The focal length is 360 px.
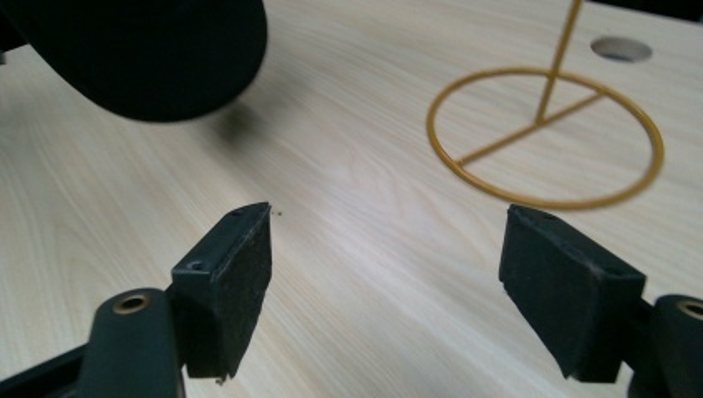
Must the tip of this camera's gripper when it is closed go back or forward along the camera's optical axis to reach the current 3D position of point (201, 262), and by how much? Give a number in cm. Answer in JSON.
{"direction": "back", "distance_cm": 4.4}

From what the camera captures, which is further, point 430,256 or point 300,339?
point 430,256

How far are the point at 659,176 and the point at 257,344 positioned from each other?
0.882 feet

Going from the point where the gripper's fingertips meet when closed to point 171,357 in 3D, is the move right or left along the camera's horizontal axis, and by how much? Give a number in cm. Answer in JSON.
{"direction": "left", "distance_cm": 3.5}

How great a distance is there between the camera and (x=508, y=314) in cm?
18.4

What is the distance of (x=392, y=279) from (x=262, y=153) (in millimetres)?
145

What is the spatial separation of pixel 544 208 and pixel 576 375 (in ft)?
0.57

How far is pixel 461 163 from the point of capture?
0.25 metres

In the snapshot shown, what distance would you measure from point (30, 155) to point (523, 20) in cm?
49.0

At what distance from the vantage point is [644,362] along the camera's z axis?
64mm

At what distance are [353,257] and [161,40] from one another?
6.75 inches

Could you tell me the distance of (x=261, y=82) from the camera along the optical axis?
35.0 cm

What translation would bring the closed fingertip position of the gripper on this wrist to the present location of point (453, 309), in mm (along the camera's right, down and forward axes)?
(45, 51, 76)

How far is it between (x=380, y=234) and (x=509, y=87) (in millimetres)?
187

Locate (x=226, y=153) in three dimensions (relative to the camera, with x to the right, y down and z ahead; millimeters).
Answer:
(-99, -36, 285)

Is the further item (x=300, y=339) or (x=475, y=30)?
(x=475, y=30)

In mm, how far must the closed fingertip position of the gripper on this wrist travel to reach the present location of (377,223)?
116

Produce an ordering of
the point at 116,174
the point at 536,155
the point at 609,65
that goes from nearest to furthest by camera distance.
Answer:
the point at 536,155 < the point at 116,174 < the point at 609,65

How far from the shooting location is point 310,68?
0.36 m

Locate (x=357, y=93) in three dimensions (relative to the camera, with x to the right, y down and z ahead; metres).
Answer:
(0.006, -0.094, 0.323)

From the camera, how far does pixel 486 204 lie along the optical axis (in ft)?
0.76

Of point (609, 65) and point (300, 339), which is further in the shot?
point (609, 65)

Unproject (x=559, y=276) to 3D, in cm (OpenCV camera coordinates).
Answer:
(4.5, 1.7, 7.8)

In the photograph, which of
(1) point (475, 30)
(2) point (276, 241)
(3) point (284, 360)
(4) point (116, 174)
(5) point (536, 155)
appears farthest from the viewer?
(1) point (475, 30)

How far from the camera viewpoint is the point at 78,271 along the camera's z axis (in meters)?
0.22

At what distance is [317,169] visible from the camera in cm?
26.4

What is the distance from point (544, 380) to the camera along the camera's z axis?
6.41 inches
